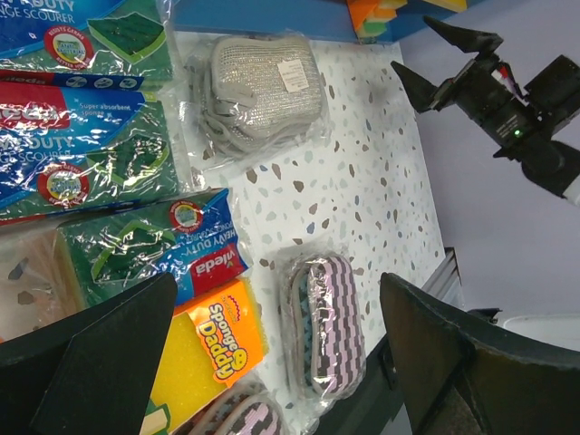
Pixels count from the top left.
left or right of the jaws: the yellow-orange pack @ (204, 348)
Format: JSON
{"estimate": "left"}
I want to know the distance between the gripper fingertips and the scourer @ (264, 76). (Unit: centimeters) Format: JSON
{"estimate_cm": 24.6}
What distance along the pointing axis separates the jaws from the yellow-orange pack @ (204, 348) (centimeters)? Format: JSON
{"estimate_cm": 2.0}
